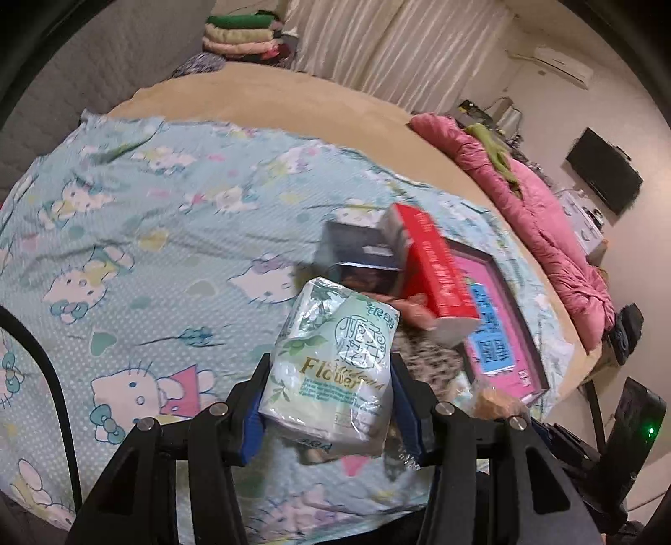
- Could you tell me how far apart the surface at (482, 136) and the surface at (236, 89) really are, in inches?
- 40.8 in.
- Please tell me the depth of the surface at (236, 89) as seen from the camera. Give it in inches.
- 24.6 in.
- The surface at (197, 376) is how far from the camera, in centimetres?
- 18.4 cm.
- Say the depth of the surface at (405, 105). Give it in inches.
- 91.7 in.
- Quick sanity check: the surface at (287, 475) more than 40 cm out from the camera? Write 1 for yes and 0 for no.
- 0
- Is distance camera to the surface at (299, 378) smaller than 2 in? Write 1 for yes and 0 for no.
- 0
